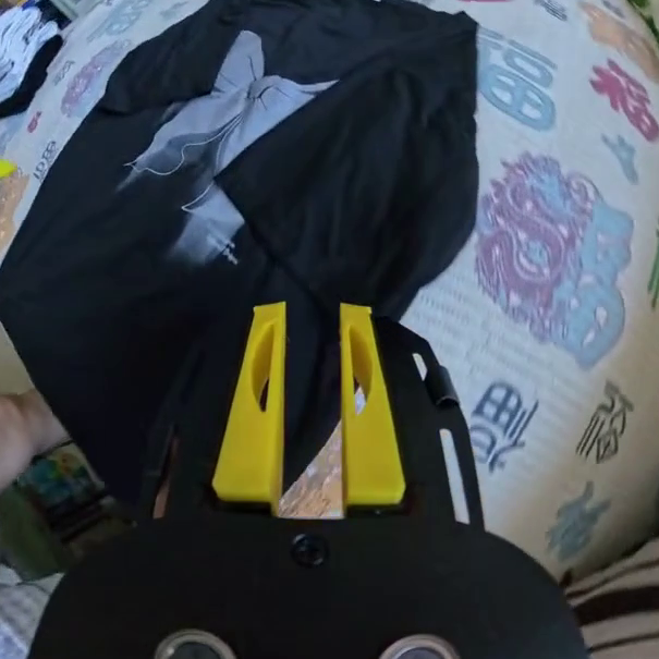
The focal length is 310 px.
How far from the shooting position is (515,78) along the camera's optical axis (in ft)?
0.739

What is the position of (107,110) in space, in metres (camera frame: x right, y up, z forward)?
(-0.304, 0.298, 0.287)

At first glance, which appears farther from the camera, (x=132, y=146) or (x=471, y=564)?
(x=132, y=146)

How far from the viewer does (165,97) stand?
27.2 cm

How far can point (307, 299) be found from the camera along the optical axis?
0.822 feet

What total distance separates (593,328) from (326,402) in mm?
254

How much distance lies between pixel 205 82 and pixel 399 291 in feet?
1.046

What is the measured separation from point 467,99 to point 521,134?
62 millimetres

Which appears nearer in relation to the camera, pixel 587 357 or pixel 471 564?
pixel 471 564

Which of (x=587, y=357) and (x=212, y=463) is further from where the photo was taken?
(x=587, y=357)

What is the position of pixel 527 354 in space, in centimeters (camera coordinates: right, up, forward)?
(16.8, -2.2, 23.1)

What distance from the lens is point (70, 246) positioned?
28.7 centimetres

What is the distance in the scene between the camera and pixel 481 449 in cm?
23.5

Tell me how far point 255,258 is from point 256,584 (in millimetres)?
245

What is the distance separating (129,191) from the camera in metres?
0.276

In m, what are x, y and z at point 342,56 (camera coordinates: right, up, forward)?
(0.017, 0.282, 0.243)

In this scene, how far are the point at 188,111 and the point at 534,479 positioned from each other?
514 mm

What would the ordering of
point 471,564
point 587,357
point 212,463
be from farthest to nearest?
point 587,357 → point 212,463 → point 471,564

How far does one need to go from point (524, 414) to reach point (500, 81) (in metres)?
0.328

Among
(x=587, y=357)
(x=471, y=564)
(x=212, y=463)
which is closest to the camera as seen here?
(x=471, y=564)

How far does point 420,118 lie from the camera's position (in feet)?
0.774

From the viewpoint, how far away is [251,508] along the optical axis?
0.059 meters

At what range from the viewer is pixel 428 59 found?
0.764 ft
